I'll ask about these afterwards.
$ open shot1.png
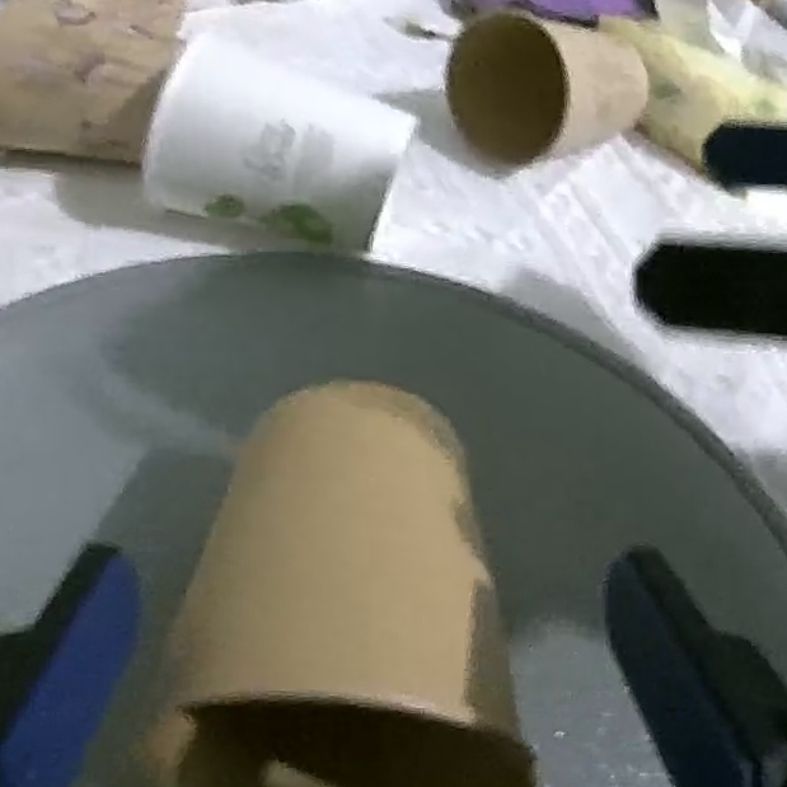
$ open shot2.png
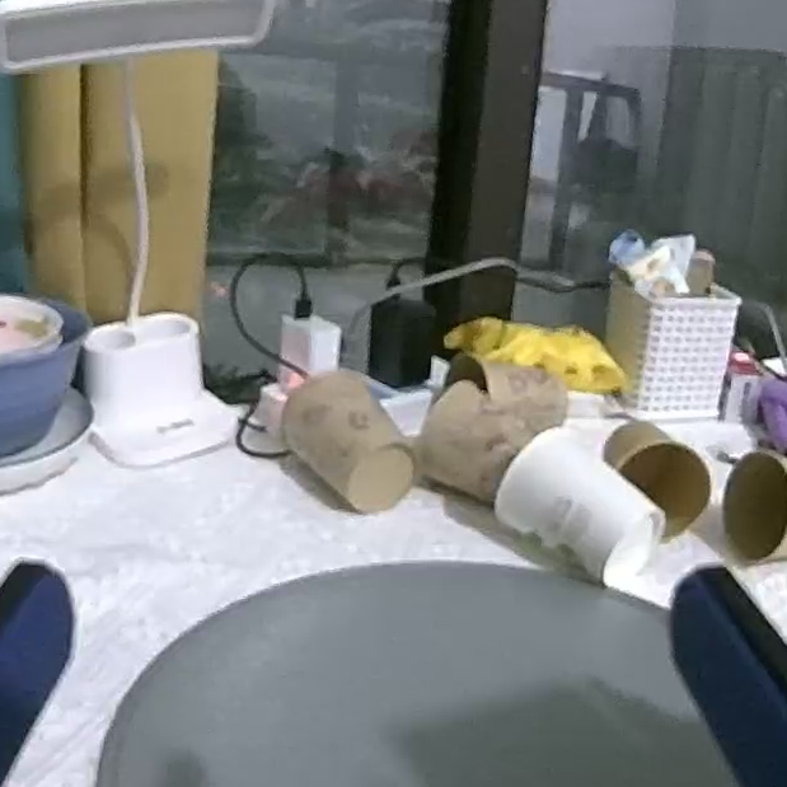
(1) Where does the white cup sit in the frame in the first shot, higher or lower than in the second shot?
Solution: higher
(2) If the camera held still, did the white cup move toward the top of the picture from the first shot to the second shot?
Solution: no
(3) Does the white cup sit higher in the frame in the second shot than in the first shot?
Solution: no
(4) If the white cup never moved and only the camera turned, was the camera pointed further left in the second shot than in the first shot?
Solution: yes
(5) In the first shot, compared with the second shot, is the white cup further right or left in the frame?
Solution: left
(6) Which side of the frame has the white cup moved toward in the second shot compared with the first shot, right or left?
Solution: right
